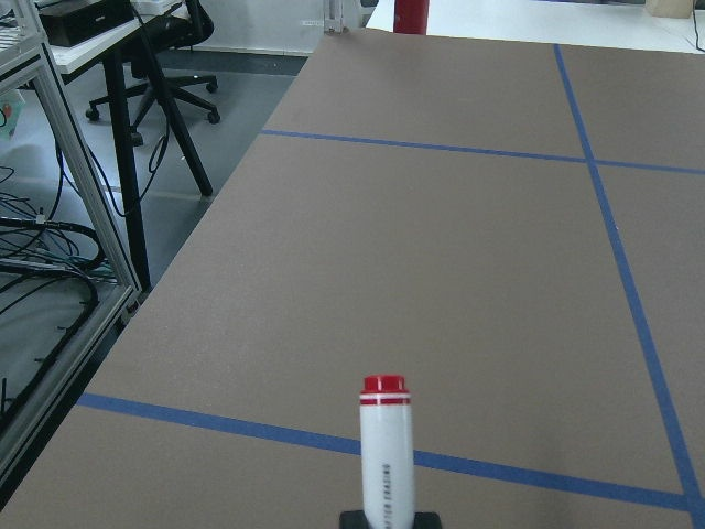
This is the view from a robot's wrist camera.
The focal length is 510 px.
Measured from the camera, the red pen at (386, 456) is 152 millimetres away.
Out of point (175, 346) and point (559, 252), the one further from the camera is point (559, 252).
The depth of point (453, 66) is 805 millimetres.
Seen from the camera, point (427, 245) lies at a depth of 485 millimetres.
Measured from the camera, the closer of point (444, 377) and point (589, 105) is point (444, 377).
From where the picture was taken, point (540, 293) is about 438 millimetres away.
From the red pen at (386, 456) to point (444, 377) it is 231 millimetres.
